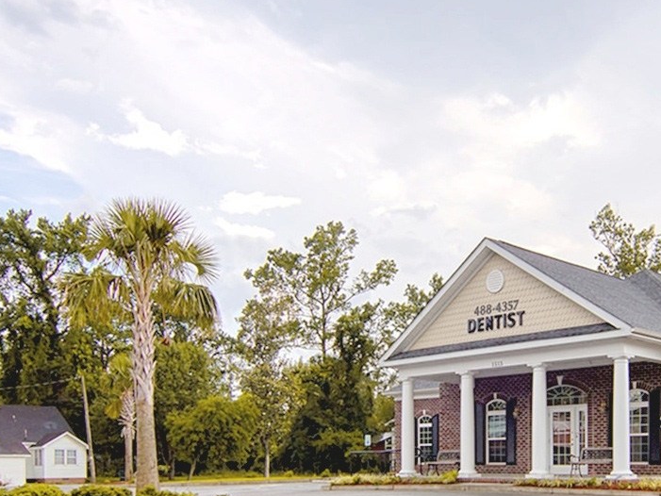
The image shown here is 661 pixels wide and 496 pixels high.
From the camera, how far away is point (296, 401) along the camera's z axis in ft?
153

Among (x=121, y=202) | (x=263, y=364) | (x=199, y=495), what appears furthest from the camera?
(x=263, y=364)

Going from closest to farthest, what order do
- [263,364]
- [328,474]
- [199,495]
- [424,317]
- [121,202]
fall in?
[121,202] → [199,495] → [424,317] → [328,474] → [263,364]

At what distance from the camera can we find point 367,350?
4496 cm

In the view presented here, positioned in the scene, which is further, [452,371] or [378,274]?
[378,274]

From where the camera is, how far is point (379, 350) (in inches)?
2040

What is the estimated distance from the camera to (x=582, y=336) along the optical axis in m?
21.8

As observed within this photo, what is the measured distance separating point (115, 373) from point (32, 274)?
1035cm

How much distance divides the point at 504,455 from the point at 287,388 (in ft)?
73.0

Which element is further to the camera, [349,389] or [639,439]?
[349,389]

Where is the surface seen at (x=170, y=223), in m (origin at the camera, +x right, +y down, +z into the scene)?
(-3.10, -0.46, 17.11)

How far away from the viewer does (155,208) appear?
1698 cm

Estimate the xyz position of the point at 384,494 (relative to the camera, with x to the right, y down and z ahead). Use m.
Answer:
(1.35, 6.16, 21.09)

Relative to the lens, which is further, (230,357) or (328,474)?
(230,357)

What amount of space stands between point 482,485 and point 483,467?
3.32 m

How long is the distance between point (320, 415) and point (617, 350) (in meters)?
24.7

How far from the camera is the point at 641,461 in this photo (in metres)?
22.8

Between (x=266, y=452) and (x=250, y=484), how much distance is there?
12554mm

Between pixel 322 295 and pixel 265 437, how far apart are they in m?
9.47

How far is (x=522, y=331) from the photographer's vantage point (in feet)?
79.5

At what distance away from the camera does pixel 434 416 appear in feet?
98.4

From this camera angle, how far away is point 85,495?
49.9ft

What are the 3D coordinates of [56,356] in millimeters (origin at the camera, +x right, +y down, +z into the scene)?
(-16361, 6592, 52889)
